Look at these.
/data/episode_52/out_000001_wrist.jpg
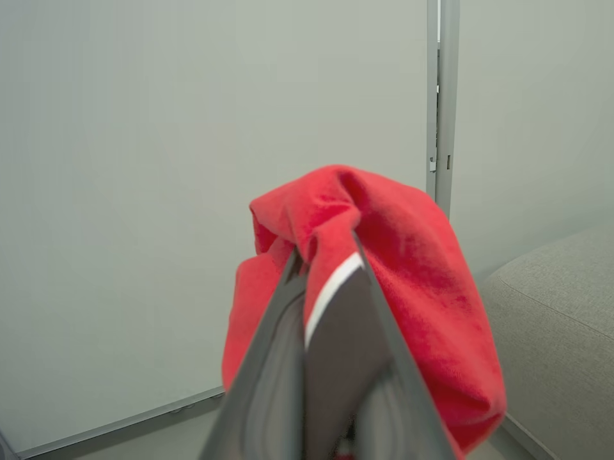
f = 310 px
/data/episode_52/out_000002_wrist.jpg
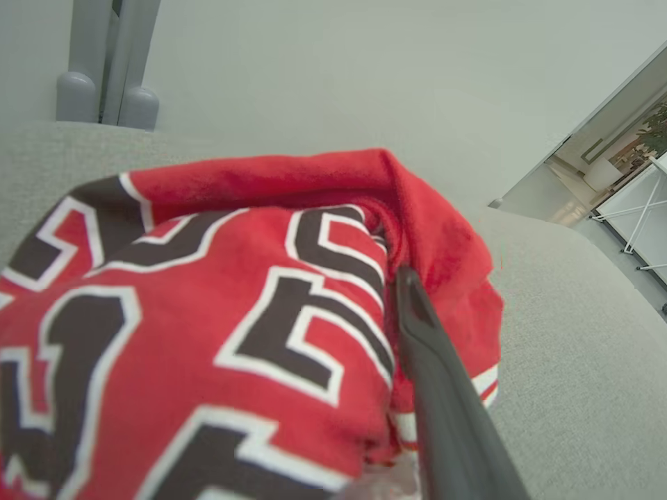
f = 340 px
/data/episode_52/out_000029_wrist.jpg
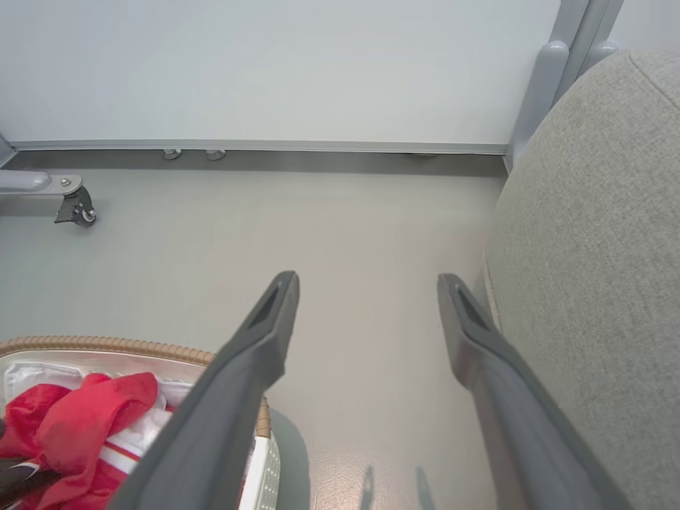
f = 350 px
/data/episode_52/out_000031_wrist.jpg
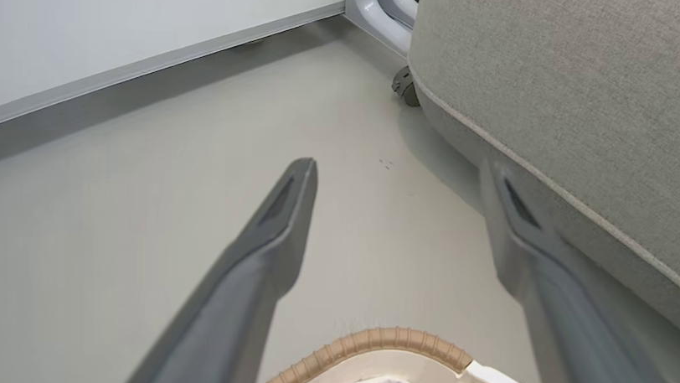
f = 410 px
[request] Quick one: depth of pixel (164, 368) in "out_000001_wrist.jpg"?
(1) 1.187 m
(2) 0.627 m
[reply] (2)
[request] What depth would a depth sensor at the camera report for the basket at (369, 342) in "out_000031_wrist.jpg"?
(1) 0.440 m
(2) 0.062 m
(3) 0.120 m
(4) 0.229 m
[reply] (4)
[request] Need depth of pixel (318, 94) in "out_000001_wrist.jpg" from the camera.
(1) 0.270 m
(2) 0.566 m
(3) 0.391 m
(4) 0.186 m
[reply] (2)
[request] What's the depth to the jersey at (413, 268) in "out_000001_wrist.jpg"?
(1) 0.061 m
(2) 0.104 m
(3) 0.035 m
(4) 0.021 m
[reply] (2)
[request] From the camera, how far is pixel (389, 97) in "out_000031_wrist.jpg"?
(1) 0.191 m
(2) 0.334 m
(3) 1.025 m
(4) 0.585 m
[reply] (4)
